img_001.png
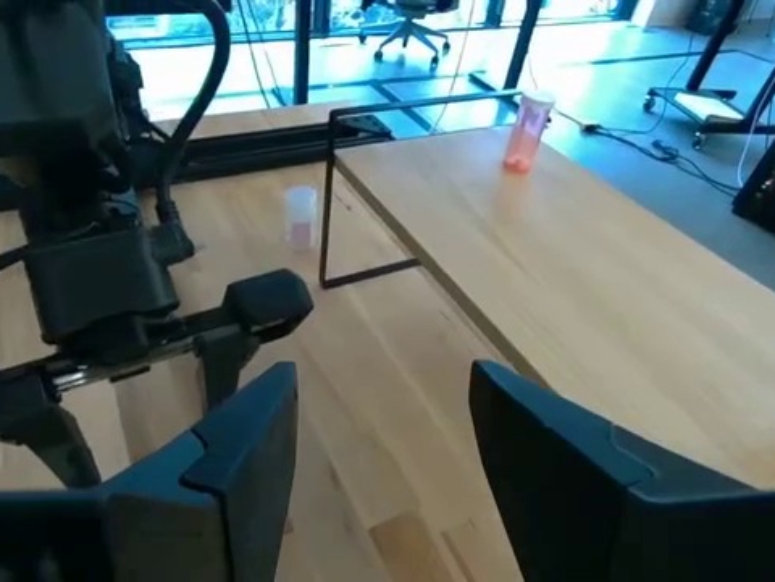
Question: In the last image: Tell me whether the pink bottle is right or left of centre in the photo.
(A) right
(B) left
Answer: (A)

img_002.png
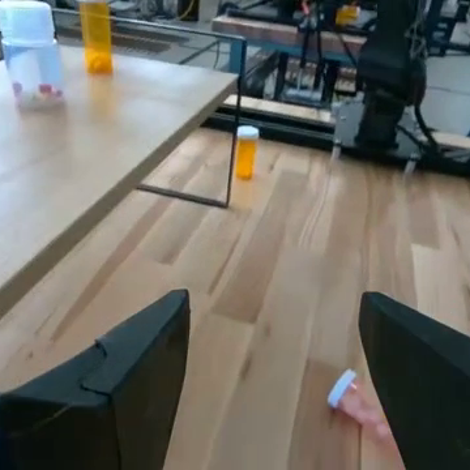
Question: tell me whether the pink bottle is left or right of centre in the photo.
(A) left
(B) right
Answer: (B)

